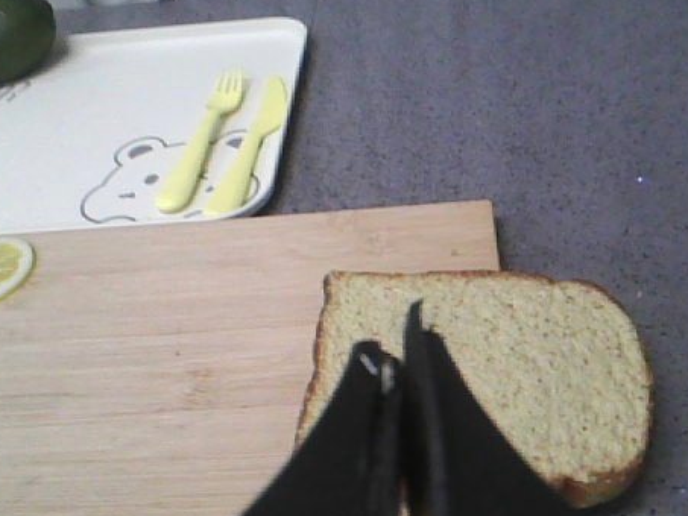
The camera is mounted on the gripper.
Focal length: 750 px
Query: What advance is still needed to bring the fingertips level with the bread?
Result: 17.8 cm
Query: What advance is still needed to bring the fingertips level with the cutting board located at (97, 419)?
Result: 18.1 cm
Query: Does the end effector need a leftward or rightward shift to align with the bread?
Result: right
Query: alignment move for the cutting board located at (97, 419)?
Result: 13.3 cm left, then 14.4 cm down
